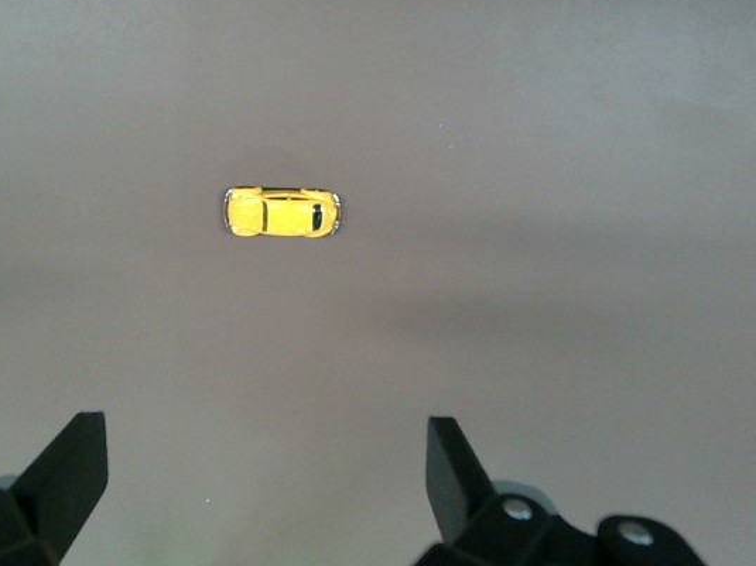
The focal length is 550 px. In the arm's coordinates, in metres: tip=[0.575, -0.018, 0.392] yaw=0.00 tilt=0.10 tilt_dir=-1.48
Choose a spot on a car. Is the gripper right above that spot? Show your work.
Car: at (280, 213)
Spot straight below the gripper: (288, 212)
Error right in the image ≈ -0.007 m
Error up in the image ≈ -0.001 m
Image right, in the arm's axes = (cos(yaw), sin(yaw)) = (cos(0.00), sin(0.00)) = (1.000, 0.000)
Image up, in the arm's axes = (-sin(yaw), cos(yaw)) = (0.000, 1.000)
Move = error right × image right + error up × image up = -0.007 × (1.000, 0.000) + (-0.001) × (0.000, 1.000) = (-0.007, -0.001) m
New position = tip + move = (0.575, -0.018) + (-0.007, -0.001) = (0.568, -0.019) m
Length of the move = √((-0.007)² + (-0.001)²) = 0.007 m
Lined up (within 0.02 m)? 0.007 < 0.02, so yes
